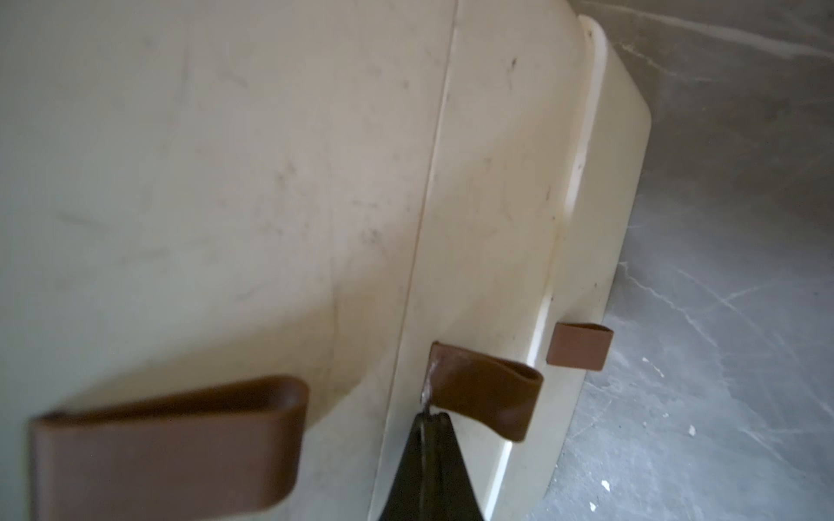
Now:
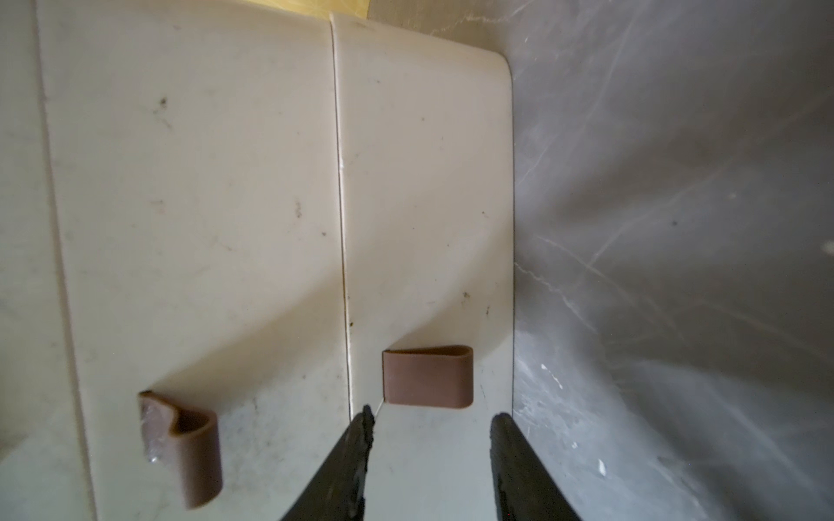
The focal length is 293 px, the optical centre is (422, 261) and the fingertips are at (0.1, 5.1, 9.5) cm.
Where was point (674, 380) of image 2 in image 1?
[781, 384]
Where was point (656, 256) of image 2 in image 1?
[791, 309]
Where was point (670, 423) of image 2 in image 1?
[769, 407]
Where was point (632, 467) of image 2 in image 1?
[723, 431]
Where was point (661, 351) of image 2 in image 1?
[776, 365]
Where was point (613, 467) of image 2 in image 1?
[703, 431]
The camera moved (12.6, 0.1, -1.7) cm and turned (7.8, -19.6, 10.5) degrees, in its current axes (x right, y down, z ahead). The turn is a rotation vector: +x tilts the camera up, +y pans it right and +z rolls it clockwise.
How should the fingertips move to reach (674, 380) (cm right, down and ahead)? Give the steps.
Match in image 1: (781, 384)
Lens distortion: small
With the camera's turn undone = (781, 384) rotated by (-7.8, 19.6, -10.5) degrees = (1380, 425)
Parallax in x = 1380 − 674 = 706 px
Pixels from centre = 1380 − 422 = 958 px
Depth = (focal length × move right − pixels from centre × move ahead) ÷ parallax = (293 × 12.6 − 958 × (-1.7)) ÷ 706 = (3691.8 − (-1628.6)) ÷ 706 = 5320.4 ÷ 706 = 7.5 cm
Right of the camera ≈ 6.5 cm
Down from the camera ≈ 2.9 cm
From the fingertips = (right, down, depth) − fingertips = (6.5, 2.9, 7.5) − (0.1, 5.1, 9.5) = (6.4, -2.2, -2.0) cm
Between the fingers? no
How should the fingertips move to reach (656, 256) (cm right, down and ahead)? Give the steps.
Match in image 1: (791, 309)
Lens distortion: small
With the camera's turn undone = (791, 309) rotated by (-7.8, 19.6, -10.5) degrees = (1317, 266)
Parallax in x = 1317 − 656 = 661 px
Pixels from centre = 1317 − 422 = 895 px
Depth = (focal length × move right − pixels from centre × move ahead) ÷ parallax = (293 × 12.6 − 895 × (-1.7)) ÷ 661 = (3691.8 − (-1521.5)) ÷ 661 = 5213.3 ÷ 661 = 7.9 cm
Right of the camera = (x − centre x) × depth ÷ focal length = (656 − 422) × 7.9 ÷ 293 = 6.3 cm
Down from the camera = (y − centre y) × depth ÷ focal length = (256 − 261) × 7.9 ÷ 293 = -0.1 cm
From the fingertips = (right, down, depth) − fingertips = (6.3, -0.1, 7.9) − (0.1, 5.1, 9.5) = (6.2, -5.2, -1.6) cm
Between the fingers? no
